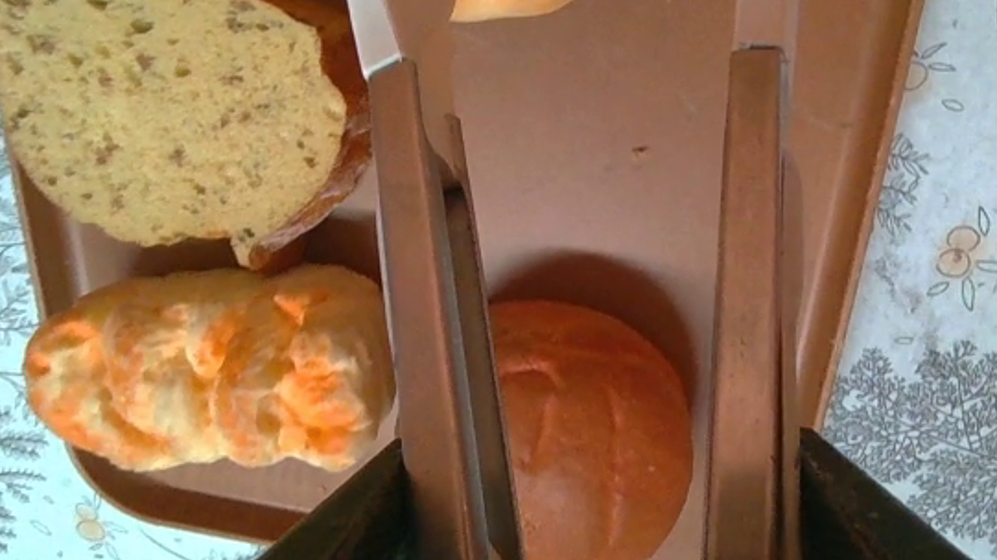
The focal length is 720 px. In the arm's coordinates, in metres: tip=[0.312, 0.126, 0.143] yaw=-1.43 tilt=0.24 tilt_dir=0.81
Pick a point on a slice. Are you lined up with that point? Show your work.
Slice: at (183, 104)
Spot straight below the gripper: (661, 216)
Gap right in the picture ≈ -0.133 m
Gap up in the picture ≈ 0.036 m
Picture right, in the arm's axes = (cos(yaw), sin(yaw)) = (cos(-1.43), sin(-1.43)) = (0.140, -0.990)
Picture up, in the arm's axes = (-sin(yaw), cos(yaw)) = (0.990, 0.140)
Move = gap right × picture right + gap up × picture up = -0.133 × (0.140, -0.990) + 0.036 × (0.990, 0.140) = (0.017, 0.137) m
Goal = tip + move = (0.312, 0.126) + (0.017, 0.137) = (0.329, 0.263) m
Distance to move = √(0.017² + 0.137²) = 0.138 m
Lined up (within 0.02 m)? 0.138 ≥ 0.02, so no
